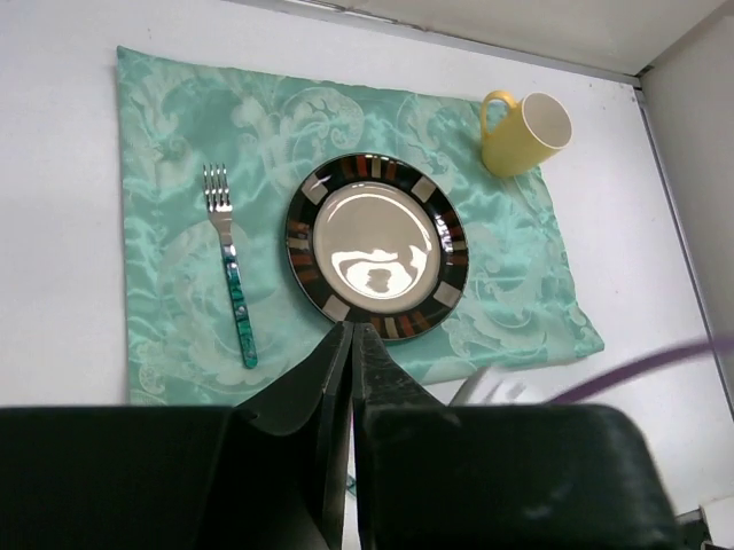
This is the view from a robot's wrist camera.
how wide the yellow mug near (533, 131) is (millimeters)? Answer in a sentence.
The yellow mug near (533, 131) has a width of 112mm.
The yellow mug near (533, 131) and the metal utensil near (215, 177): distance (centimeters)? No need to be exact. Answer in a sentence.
A string stretched from the yellow mug near (533, 131) to the metal utensil near (215, 177) would measure 41cm.
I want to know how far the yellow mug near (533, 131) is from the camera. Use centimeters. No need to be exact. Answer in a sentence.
Looking through the camera, the yellow mug near (533, 131) is about 59cm away.
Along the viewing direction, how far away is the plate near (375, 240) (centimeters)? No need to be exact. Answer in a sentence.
The depth of the plate near (375, 240) is 53cm.
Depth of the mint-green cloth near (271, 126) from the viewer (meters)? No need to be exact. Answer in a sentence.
The mint-green cloth near (271, 126) appears at a camera distance of 0.51m.
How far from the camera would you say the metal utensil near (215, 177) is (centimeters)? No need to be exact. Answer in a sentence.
The camera is separated from the metal utensil near (215, 177) by 48cm.
